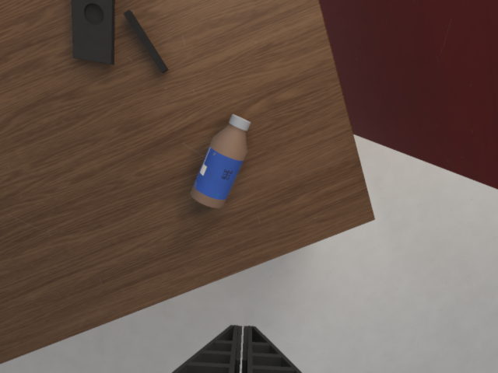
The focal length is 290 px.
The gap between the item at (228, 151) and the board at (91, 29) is 17 cm.
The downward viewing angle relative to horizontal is 70°.
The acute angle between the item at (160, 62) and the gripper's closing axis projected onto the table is 57°.
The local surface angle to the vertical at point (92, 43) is 90°.
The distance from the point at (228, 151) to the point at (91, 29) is 24 cm.
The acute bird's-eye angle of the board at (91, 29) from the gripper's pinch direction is 84°.
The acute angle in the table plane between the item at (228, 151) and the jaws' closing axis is 69°.
